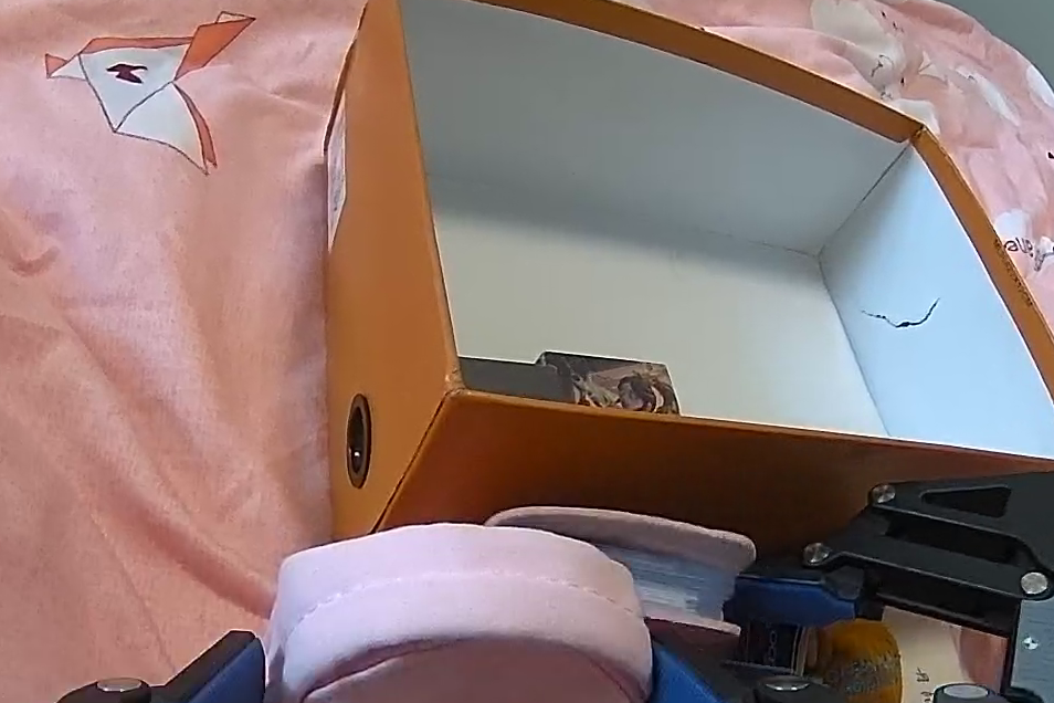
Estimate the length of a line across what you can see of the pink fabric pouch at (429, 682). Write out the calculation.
Actual size ≈ 6.2 cm
Opposite edges: (265, 682), (651, 682)
Size in the image = 651 - 265 = 386 px
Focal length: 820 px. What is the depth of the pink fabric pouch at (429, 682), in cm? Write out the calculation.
Distance = focal length · actual size / size in the image = 820 · 6.2 / 386 = 13.2 cm
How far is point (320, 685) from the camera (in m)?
0.122
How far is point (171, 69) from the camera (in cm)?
33.4
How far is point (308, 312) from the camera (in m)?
0.293
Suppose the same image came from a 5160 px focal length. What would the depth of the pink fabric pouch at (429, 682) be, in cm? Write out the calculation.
Distance = focal length · actual size / size in the image = 5160 · 6.2 / 386 = 82.9 cm
